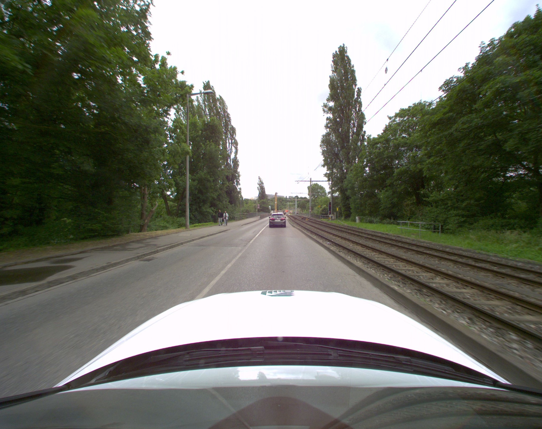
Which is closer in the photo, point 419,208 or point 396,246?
point 396,246

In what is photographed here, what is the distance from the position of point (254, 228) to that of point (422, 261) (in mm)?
14877

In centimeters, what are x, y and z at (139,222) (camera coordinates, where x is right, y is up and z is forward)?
(-1006, -64, 1506)

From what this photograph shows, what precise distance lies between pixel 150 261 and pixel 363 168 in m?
25.4

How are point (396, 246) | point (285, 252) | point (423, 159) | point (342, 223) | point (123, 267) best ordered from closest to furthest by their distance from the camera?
point (123, 267) → point (285, 252) → point (396, 246) → point (423, 159) → point (342, 223)

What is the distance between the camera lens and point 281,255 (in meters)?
7.30

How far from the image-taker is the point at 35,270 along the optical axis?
5.15 meters

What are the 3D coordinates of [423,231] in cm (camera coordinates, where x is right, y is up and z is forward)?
(1108, -136, 1514)

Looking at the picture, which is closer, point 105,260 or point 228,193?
point 105,260

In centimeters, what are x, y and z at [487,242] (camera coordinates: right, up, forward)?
(1099, -151, 1050)

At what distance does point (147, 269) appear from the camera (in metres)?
5.70

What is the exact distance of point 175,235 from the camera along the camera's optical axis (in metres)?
12.5

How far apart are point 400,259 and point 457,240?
6799mm

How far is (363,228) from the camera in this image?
21812 millimetres

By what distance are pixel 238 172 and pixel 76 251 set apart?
40690 mm

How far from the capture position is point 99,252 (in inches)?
297

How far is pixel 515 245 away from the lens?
30.4 ft

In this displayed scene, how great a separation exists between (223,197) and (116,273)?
108ft

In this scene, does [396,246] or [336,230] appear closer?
[396,246]

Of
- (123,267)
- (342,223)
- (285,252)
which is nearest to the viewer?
(123,267)

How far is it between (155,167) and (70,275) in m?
5.55

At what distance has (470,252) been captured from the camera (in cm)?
967

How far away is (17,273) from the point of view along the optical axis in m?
4.92
